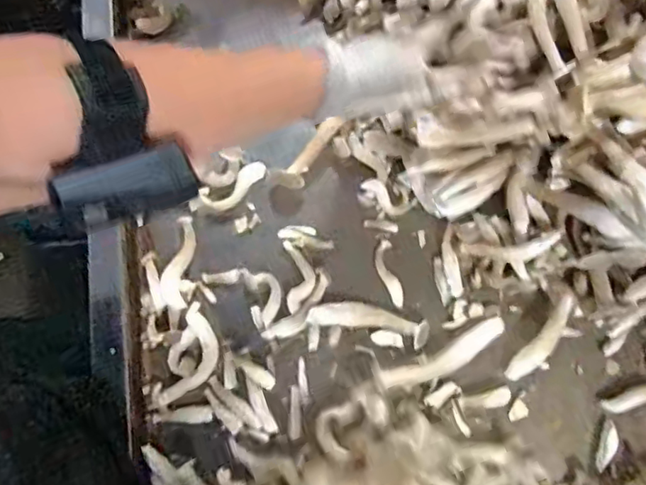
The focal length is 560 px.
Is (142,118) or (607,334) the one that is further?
(607,334)

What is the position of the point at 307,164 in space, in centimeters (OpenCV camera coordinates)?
(-1.4, -7.5, 53.3)

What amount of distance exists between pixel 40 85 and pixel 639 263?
432 mm

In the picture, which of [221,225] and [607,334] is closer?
[607,334]

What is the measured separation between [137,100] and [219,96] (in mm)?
59

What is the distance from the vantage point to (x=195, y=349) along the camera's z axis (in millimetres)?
517

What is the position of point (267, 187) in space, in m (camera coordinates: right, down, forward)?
(-0.051, -0.052, 0.537)

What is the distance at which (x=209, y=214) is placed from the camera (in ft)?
1.784

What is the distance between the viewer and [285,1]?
63.4 centimetres

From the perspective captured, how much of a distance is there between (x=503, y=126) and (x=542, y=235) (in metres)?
0.100

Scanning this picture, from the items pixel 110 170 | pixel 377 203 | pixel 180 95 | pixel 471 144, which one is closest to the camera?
pixel 110 170

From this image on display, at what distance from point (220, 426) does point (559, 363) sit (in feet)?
0.974

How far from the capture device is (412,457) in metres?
0.455

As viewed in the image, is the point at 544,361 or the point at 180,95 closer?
the point at 180,95

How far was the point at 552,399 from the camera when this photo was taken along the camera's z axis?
486 mm

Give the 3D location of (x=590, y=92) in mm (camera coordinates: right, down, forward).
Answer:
(198, -111, 393)

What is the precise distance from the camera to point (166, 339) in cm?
51.9

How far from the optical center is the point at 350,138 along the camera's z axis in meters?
0.521

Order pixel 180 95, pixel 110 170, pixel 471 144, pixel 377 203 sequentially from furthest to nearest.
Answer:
1. pixel 377 203
2. pixel 471 144
3. pixel 180 95
4. pixel 110 170

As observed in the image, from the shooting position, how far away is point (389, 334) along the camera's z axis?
0.501 m

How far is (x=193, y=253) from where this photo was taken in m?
0.537

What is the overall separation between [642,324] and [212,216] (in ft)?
1.328

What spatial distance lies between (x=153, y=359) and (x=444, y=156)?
1.018 feet
